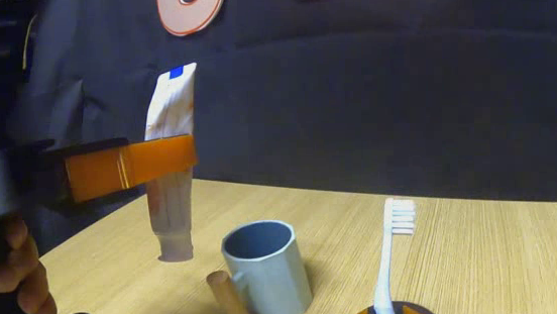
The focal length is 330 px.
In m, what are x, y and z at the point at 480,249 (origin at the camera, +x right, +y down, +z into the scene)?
(0.255, 0.139, 0.343)

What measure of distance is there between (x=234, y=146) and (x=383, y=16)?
426 mm

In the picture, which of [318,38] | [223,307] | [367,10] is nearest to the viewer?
[223,307]

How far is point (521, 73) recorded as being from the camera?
0.318 m

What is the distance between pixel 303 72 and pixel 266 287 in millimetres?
371

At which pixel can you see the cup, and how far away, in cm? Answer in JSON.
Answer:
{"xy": [266, 271], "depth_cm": 28.8}

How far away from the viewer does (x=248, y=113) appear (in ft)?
2.045

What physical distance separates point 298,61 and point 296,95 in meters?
0.068

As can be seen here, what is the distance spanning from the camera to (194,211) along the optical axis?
0.643 meters

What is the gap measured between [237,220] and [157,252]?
16.1 centimetres

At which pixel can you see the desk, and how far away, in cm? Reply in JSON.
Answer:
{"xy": [539, 285], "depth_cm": 24.3}

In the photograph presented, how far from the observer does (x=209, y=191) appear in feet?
2.444

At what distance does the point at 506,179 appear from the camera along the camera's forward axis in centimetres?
41.4

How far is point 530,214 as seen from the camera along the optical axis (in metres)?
0.377

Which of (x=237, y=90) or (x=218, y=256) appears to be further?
(x=237, y=90)

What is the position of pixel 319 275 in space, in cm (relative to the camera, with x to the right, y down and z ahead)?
(4.4, 16.7, 38.0)

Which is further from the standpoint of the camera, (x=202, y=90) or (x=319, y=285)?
(x=202, y=90)

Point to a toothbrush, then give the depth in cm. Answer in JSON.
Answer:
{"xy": [385, 279], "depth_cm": 14.3}

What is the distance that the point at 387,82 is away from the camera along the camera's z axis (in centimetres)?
44.0

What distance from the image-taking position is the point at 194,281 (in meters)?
0.411
